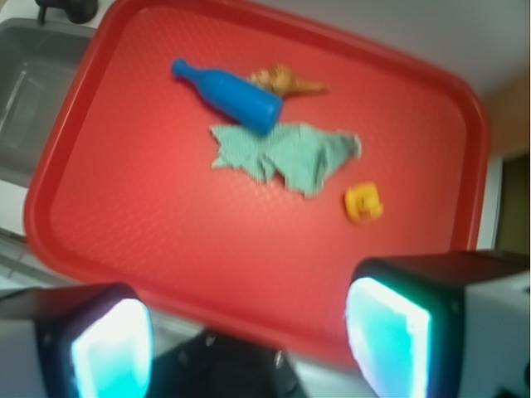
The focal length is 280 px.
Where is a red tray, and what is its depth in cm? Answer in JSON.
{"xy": [233, 253], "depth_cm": 24.5}
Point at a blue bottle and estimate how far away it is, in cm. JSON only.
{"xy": [246, 103], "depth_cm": 23.3}
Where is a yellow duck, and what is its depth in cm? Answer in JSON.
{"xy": [363, 206], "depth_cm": 24.4}
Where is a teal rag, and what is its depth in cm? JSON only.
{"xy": [307, 153], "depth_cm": 25.1}
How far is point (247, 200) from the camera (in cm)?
25.1
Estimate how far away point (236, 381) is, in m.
0.21
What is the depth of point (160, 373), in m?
0.22
